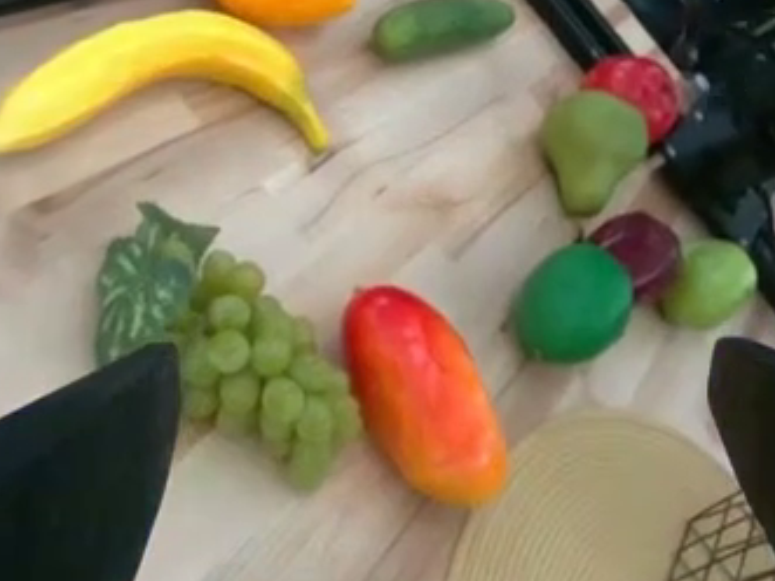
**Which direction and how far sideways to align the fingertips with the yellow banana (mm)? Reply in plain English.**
Around 112 mm to the left.

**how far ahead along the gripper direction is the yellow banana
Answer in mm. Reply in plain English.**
314 mm more.

